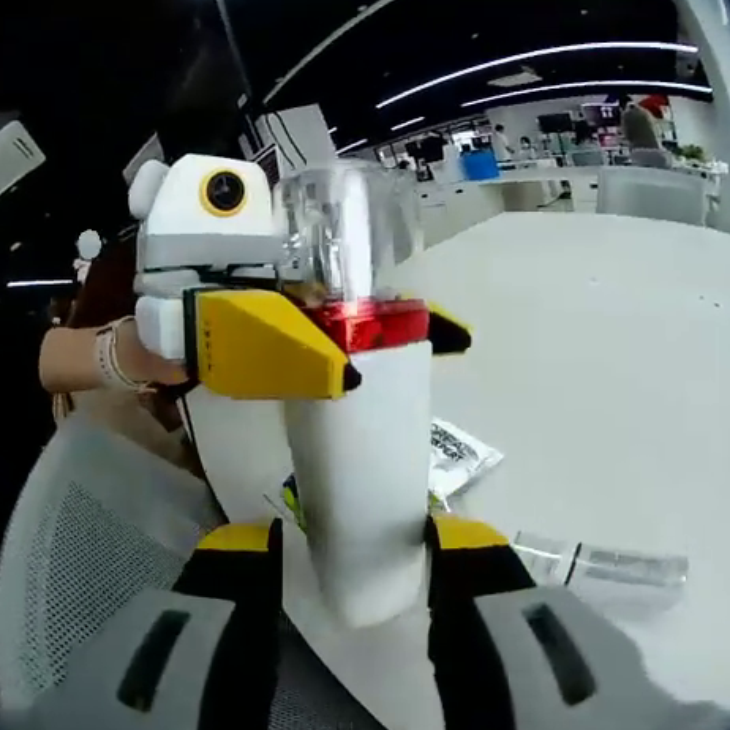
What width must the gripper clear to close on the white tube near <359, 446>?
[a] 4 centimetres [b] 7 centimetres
a
